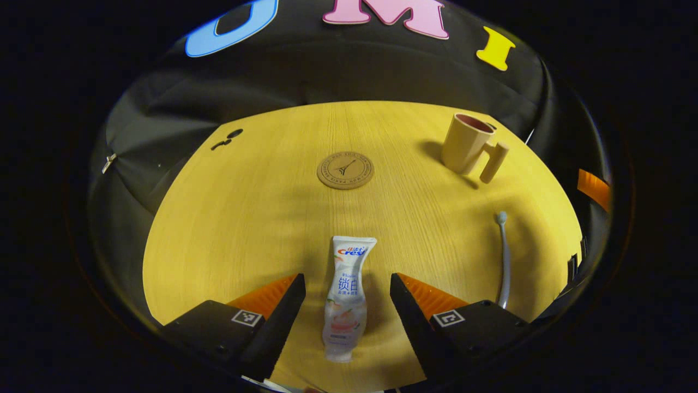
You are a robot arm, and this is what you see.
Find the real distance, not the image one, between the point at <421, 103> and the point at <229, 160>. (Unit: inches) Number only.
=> 24.5
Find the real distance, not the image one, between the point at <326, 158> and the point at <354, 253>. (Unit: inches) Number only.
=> 7.5
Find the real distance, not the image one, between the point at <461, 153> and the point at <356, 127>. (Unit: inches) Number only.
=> 9.3
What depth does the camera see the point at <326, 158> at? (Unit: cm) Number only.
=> 28.8
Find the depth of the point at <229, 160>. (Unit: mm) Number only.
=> 306
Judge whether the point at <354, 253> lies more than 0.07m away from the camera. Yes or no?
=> yes
